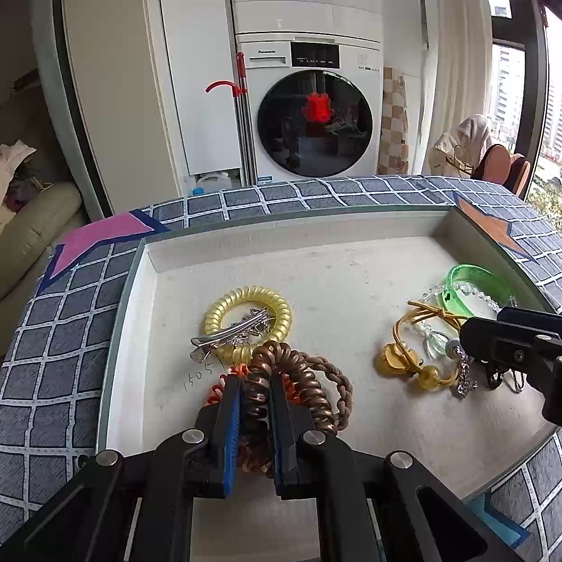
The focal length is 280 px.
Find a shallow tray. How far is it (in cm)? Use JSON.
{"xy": [347, 271], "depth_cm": 20.1}
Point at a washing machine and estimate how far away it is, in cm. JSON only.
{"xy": [314, 89], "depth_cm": 82.0}
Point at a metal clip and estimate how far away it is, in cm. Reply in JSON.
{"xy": [261, 320], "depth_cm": 16.8}
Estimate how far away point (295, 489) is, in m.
0.065
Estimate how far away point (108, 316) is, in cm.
19.8
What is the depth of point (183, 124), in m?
0.925
